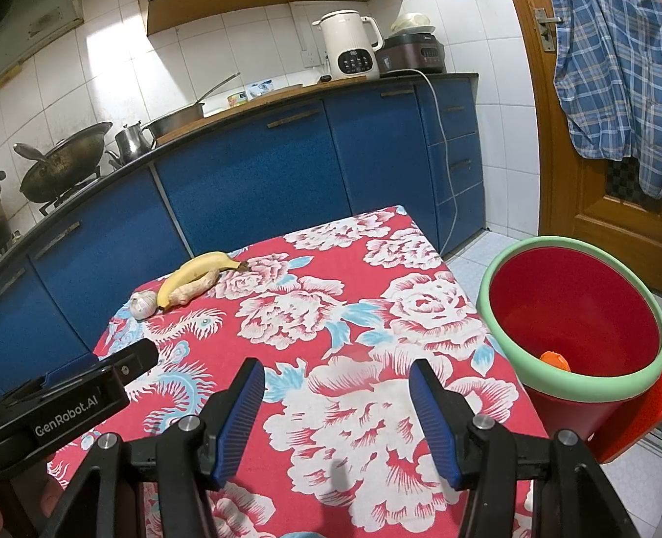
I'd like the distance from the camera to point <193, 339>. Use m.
0.335 m.

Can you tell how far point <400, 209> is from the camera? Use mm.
498 mm.

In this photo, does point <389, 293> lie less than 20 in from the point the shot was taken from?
Yes.

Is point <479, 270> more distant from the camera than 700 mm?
Yes.

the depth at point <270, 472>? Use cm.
17.3 cm.

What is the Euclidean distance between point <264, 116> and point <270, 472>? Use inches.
28.6 in.

